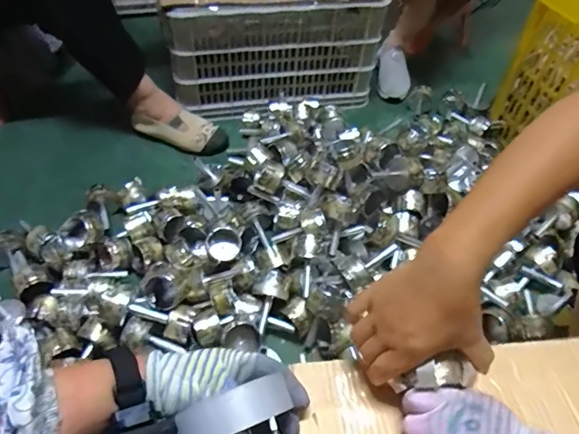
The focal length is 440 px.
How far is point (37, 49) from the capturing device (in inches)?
44.18

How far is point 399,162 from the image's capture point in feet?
2.798

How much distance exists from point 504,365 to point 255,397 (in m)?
0.272

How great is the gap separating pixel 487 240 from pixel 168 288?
0.535 meters

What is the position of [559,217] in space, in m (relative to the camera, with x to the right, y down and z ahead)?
(0.533, 0.000, 0.890)

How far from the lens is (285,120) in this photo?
3.460ft

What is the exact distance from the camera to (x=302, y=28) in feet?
3.335

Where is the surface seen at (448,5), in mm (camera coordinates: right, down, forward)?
(400, -534, 1118)

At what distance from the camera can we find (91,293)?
29.16 inches

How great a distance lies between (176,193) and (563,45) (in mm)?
848

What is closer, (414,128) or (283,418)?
(283,418)

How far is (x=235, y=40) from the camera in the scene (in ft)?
3.280

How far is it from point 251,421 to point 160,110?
0.870 meters

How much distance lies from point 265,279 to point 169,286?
0.165m

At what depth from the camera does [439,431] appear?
36.9cm

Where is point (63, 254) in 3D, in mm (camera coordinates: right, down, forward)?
(-414, 69, 782)

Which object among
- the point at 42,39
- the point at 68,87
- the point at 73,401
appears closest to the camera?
the point at 73,401

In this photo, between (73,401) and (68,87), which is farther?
(68,87)

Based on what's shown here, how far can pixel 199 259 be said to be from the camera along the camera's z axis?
799 mm

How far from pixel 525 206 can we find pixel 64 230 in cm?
73.6

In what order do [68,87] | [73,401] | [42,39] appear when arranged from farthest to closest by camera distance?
[68,87], [42,39], [73,401]

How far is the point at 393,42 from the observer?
125.5 centimetres
